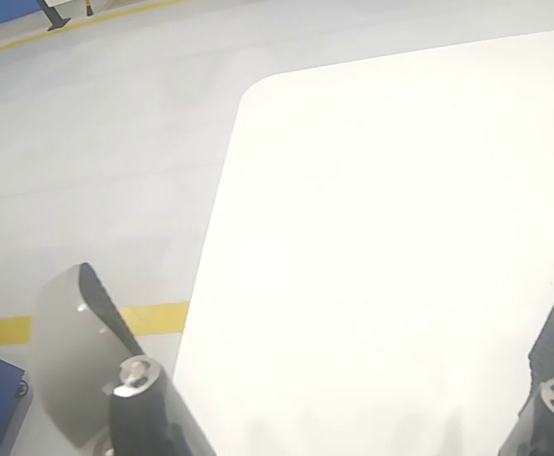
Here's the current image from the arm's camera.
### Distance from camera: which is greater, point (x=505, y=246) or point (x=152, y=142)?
point (x=152, y=142)

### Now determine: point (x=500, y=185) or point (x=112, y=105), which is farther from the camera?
point (x=112, y=105)

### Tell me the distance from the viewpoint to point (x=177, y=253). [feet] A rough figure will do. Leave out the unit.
5

